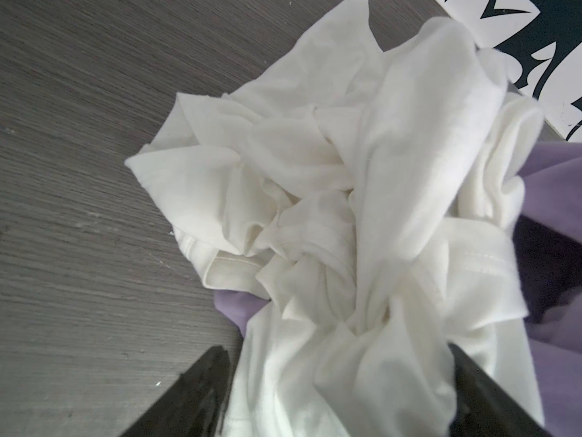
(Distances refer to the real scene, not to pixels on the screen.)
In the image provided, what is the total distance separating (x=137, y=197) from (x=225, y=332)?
119mm

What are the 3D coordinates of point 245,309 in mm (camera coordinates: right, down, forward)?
(-35, 68, 226)

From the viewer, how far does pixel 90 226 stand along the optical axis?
20.6 cm

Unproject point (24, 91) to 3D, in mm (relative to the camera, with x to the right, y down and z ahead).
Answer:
(-168, -77, 197)

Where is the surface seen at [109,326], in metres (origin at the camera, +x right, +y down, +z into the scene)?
(-0.122, 0.069, 0.208)

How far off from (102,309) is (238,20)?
0.803ft

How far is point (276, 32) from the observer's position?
26.4cm

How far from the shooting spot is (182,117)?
22.6 centimetres

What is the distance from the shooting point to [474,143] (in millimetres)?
79

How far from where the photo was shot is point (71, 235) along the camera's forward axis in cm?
20.3

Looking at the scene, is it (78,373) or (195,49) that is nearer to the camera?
(78,373)

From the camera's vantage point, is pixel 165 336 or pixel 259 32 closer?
pixel 165 336

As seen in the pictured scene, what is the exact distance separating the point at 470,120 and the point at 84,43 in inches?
10.03

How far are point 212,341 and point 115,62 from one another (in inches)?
8.26

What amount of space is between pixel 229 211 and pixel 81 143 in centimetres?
10.9

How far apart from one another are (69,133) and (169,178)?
2.67 inches

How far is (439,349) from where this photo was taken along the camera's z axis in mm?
76

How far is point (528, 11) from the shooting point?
363 mm

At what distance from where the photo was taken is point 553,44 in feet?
1.27

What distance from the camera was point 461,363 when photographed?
7.5 cm

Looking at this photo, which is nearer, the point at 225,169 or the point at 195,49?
the point at 225,169
